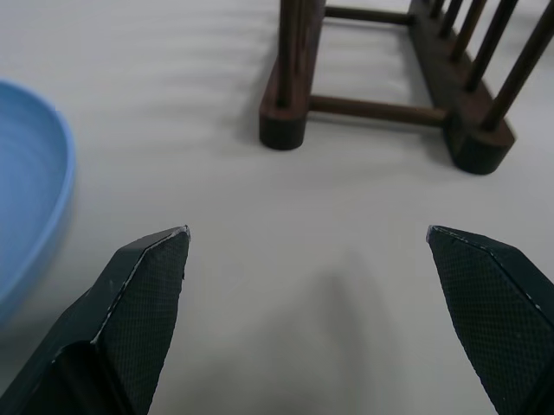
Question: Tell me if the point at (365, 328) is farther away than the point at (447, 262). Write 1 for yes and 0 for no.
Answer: 1

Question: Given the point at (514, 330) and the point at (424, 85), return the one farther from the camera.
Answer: The point at (424, 85).

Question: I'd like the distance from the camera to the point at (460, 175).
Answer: 17.5 cm.

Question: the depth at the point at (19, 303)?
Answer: 10.6 cm.

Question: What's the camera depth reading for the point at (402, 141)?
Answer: 19.2 cm.

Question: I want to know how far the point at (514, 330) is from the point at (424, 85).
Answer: 21.6 cm.

